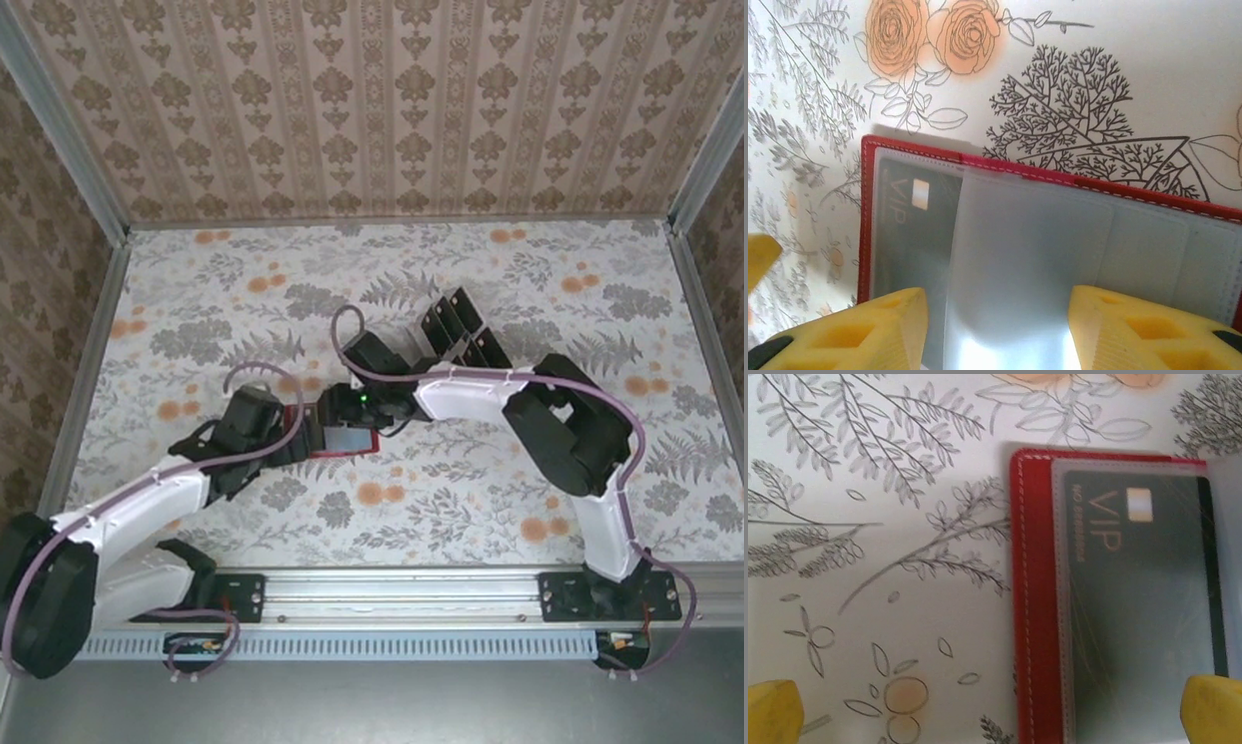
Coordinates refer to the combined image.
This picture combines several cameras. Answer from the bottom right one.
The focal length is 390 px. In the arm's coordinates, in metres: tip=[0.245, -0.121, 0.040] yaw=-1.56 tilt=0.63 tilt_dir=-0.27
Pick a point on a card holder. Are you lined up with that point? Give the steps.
Card holder: at (1038, 612)
Spot straight below the gripper: (975, 676)
Offset right in the picture ≈ 0.018 m
Offset up in the picture ≈ 0.020 m
Picture right, in the arm's axes = (cos(yaw), sin(yaw)) = (cos(-1.56), sin(-1.56)) = (0.011, -1.000)
Picture up, in the arm's axes = (-sin(yaw), cos(yaw)) = (1.000, 0.011)
Move = offset right × picture right + offset up × picture up = 0.018 × (0.011, -1.000) + 0.020 × (1.000, 0.011) = (0.020, -0.018) m
New position = tip + move = (0.245, -0.121) + (0.020, -0.018) = (0.265, -0.139) m
Distance to move = √(0.020² + (-0.018)²) = 0.027 m
Lined up (within 0.02 m)? 0.027 ≥ 0.02, so no
